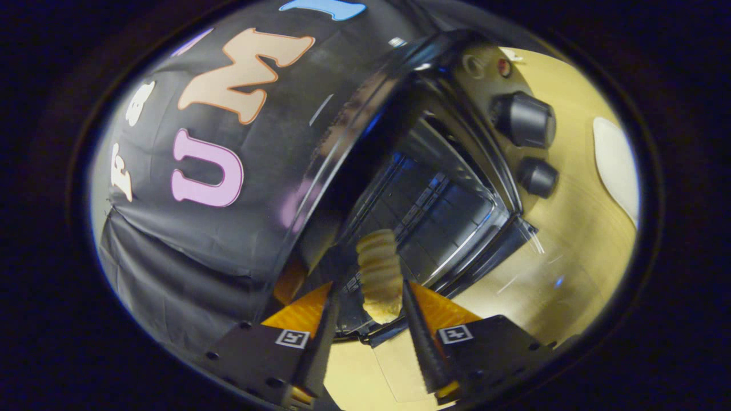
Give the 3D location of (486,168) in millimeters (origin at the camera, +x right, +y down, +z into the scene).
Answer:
(69, -31, 93)

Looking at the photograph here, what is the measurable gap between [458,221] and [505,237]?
0.202ft

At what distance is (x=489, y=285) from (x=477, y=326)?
0.447ft

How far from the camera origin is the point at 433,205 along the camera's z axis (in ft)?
0.764

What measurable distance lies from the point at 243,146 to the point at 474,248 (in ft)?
2.087

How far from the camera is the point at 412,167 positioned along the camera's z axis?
27.2cm

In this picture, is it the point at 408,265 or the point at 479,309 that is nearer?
the point at 479,309

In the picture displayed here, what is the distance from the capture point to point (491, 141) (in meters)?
0.068

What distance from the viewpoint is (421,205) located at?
0.245m

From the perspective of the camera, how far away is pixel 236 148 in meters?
0.444

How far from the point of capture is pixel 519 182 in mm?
98

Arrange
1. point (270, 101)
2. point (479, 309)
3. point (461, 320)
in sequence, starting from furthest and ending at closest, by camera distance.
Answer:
1. point (270, 101)
2. point (479, 309)
3. point (461, 320)

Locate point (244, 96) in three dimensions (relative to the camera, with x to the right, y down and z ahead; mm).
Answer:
(-371, -393, 345)

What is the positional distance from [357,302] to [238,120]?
0.620 meters

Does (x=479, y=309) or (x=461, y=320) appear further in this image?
(x=479, y=309)

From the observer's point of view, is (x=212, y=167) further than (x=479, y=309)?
Yes

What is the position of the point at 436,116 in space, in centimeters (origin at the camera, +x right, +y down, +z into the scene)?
(2.8, -4.6, 6.5)

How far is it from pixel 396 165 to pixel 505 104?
0.246 metres

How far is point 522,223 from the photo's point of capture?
146mm

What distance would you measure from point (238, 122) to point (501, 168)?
63.3 cm

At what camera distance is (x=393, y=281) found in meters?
0.140

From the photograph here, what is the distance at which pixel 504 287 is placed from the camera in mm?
151

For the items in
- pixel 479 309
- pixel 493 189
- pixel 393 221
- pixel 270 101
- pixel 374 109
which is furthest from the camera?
pixel 270 101
